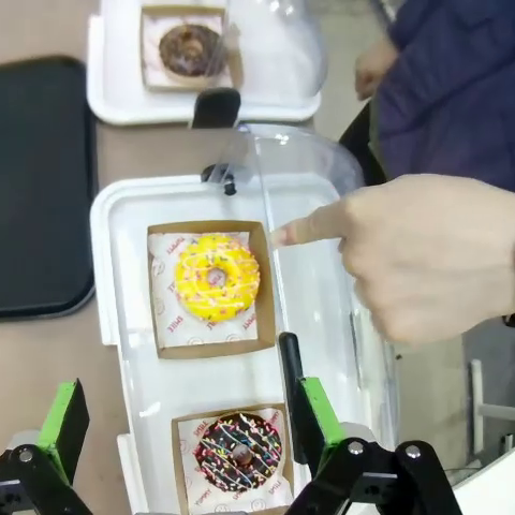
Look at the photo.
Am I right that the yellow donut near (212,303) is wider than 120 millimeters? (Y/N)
N
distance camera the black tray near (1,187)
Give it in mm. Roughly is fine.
About 417 millimeters.
